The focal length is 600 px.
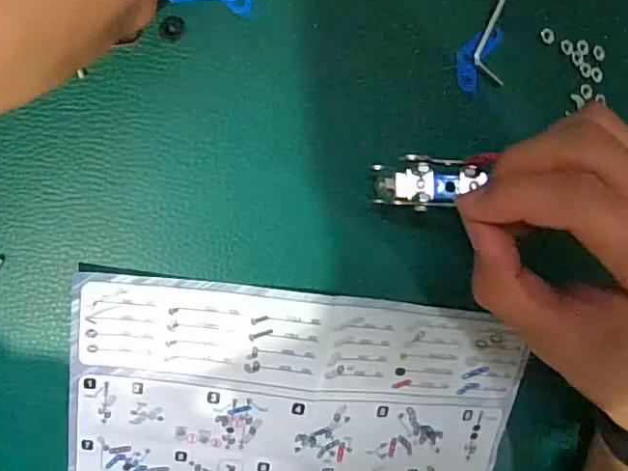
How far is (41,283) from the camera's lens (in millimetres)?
247

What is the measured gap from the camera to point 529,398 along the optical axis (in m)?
0.307

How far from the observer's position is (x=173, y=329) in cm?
26.0

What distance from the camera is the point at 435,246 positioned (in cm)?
27.5

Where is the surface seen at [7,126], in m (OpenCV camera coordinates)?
(-0.128, -0.049, 0.227)

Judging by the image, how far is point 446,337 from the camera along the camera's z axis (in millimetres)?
288

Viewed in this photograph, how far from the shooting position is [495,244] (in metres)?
0.211

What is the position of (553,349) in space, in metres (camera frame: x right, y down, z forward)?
(0.092, 0.039, 0.208)

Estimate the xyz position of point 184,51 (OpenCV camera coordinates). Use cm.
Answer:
(-5.1, -7.8, 23.8)

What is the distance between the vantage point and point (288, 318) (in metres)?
0.267

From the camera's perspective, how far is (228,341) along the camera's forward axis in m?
0.266

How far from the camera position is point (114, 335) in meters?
0.256
